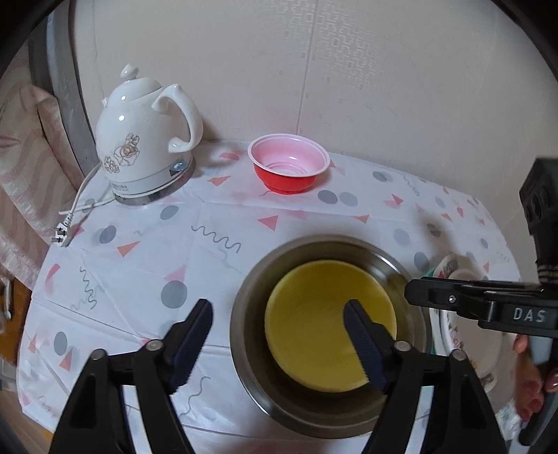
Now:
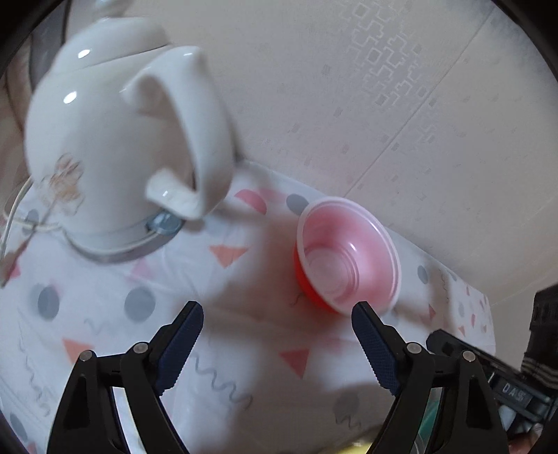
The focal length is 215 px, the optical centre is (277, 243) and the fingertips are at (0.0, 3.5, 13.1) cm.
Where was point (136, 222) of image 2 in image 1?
[165, 167]
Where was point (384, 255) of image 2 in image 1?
[315, 153]
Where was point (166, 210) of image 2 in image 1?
[179, 160]
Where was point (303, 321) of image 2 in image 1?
[271, 202]
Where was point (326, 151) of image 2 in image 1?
[264, 116]
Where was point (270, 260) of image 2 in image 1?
[244, 177]
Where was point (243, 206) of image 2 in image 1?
[224, 160]
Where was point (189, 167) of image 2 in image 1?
[186, 133]
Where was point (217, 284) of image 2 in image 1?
[214, 194]
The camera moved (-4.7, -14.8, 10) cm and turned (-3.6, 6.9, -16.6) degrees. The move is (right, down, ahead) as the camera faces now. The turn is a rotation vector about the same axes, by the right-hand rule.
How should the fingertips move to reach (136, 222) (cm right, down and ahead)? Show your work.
In image 1: (165, 167)
Lens distortion: too large to triangulate
Depth ≈ 12.4 cm
Right of the camera ≈ -9.7 cm
Down from the camera ≈ -1.4 cm
From the fingertips = (right, down, depth) - fingertips = (-9.7, -1.4, 12.4) - (0.0, 3.5, 13.1) = (-9.7, -4.9, -0.7) cm
If I closed now, would that point be between the fingertips? no
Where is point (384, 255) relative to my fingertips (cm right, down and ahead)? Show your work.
In image 1: (315, 153)
Lens distortion: too large to triangulate
Depth ≈ 19.7 cm
Right of the camera ≈ 10.8 cm
Down from the camera ≈ 1.3 cm
From the fingertips = (right, down, depth) - fingertips = (10.8, 1.3, 19.7) - (0.0, 3.5, 13.1) = (10.8, -2.2, 6.6) cm
If I closed now, would that point be between the fingertips? no
